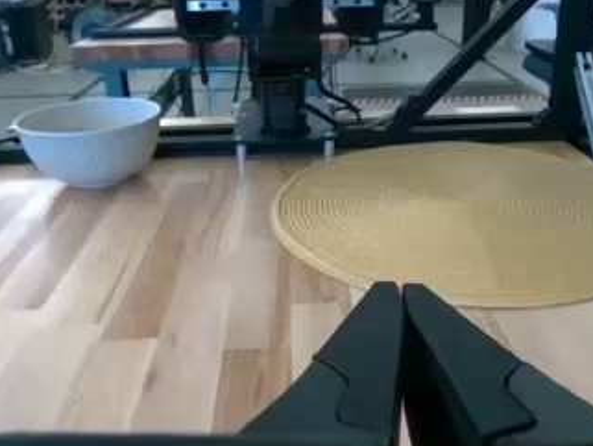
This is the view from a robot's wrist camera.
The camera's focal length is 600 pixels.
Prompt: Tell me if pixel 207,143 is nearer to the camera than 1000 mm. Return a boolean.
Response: True

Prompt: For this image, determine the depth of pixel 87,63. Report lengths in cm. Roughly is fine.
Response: Approximately 164 cm.

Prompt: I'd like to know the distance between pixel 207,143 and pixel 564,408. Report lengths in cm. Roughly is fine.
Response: Roughly 73 cm in a straight line.

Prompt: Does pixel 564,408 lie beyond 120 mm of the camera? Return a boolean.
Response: False

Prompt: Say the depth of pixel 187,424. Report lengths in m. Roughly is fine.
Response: I'd estimate 0.34 m.

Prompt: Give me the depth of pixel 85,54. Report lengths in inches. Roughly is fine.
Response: Estimated at 64 in.

